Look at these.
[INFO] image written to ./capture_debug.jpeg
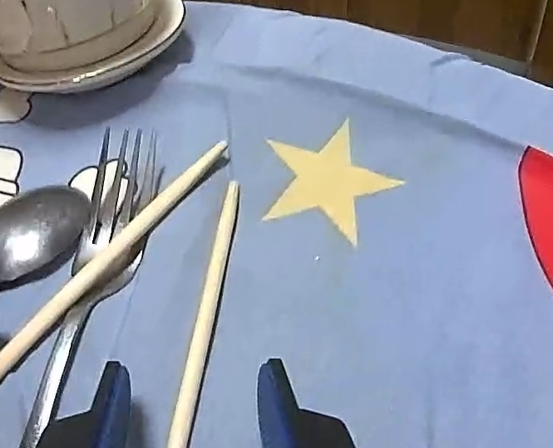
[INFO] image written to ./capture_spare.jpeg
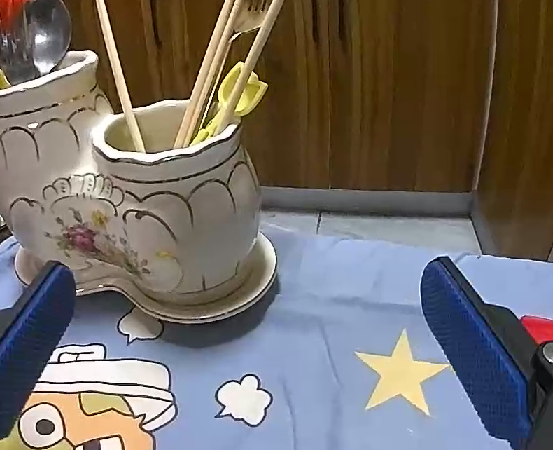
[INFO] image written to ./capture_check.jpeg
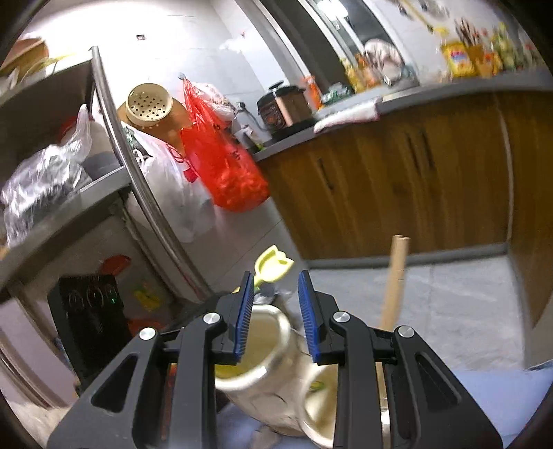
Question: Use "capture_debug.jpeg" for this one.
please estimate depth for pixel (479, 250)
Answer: 16.2 cm

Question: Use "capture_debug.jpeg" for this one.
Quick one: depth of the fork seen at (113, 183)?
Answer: 18.3 cm

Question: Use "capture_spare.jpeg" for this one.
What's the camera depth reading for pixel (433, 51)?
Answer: 90.5 cm

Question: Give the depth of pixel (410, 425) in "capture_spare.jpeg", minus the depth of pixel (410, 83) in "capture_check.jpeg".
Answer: -55.9 cm

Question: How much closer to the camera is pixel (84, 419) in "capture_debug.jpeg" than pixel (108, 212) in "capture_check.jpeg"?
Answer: 47.8 cm

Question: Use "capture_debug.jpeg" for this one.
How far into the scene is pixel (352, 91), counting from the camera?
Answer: 20.9 cm

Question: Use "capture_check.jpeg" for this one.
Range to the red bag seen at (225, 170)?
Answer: 83.3 cm

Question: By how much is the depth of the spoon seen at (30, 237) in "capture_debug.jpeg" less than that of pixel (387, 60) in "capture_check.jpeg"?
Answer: 54.9 cm

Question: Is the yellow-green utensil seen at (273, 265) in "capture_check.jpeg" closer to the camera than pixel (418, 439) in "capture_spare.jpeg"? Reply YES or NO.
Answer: YES

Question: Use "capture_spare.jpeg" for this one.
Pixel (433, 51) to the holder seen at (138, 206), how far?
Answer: 91.9 cm

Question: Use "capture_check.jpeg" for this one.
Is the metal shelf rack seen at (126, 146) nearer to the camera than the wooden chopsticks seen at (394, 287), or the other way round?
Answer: The wooden chopsticks

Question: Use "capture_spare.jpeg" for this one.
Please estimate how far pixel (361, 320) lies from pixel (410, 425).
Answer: 7.4 cm

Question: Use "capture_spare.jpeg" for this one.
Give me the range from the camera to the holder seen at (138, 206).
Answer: 20.0 cm

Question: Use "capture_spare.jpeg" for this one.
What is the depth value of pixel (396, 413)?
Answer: 20.1 cm

